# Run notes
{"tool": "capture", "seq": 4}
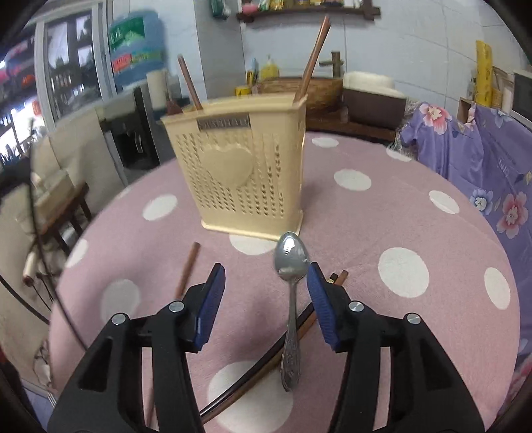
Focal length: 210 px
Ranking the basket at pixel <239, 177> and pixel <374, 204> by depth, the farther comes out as pixel <374, 204>.
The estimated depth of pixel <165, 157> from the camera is 0.869 meters.
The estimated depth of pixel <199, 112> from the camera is 0.161 meters.
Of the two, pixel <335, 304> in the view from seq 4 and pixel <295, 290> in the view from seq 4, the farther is pixel <295, 290> in the view from seq 4.
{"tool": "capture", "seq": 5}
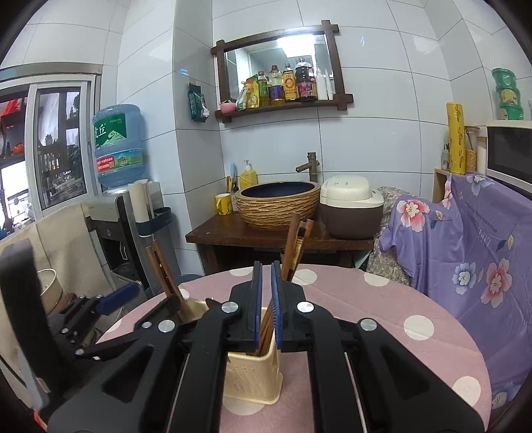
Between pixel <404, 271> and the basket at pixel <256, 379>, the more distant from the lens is pixel <404, 271>.
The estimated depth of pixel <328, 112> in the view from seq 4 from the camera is 0.713 meters.
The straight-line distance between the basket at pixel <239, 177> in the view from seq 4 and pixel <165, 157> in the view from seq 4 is 0.846 meters.
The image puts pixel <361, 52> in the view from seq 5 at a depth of 0.765 meters.
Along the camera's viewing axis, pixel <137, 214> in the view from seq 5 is 0.732 meters out.
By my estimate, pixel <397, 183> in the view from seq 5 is 0.964 meters from the camera.
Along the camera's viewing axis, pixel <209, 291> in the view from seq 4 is 0.089 meters out.
